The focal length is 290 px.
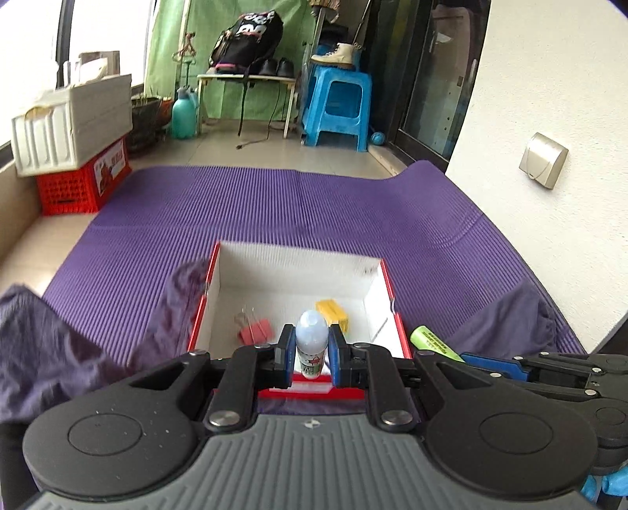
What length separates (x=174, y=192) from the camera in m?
0.826

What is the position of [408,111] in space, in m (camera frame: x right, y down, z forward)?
(0.526, -0.800, 1.372)

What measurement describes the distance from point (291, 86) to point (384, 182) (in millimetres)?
721

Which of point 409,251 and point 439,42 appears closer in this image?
point 409,251

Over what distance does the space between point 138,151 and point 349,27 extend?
162.4cm

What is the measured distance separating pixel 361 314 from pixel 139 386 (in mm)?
489

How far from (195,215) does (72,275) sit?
1.201ft

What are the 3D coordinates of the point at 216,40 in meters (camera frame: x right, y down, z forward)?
(-0.525, -1.226, 1.238)

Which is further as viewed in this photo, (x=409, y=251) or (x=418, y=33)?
(x=418, y=33)

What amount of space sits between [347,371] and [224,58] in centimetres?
153.3

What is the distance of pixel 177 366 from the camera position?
81 millimetres

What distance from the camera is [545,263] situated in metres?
0.515

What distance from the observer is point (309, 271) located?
502 millimetres

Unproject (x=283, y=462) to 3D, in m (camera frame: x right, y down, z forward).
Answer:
(-0.005, 0.038, 0.046)

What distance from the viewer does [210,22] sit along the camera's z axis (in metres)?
1.180

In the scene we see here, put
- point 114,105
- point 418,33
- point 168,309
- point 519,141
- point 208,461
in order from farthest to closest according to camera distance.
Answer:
point 418,33 → point 114,105 → point 519,141 → point 168,309 → point 208,461

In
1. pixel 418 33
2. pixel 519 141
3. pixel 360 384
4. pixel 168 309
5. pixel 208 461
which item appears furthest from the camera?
pixel 418 33

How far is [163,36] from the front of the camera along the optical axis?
1.166m

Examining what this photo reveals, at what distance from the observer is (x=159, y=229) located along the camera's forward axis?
0.664 m

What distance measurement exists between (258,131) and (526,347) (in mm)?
1541

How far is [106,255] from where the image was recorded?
1.832 ft

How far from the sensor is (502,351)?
421 millimetres

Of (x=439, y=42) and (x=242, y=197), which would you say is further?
(x=439, y=42)
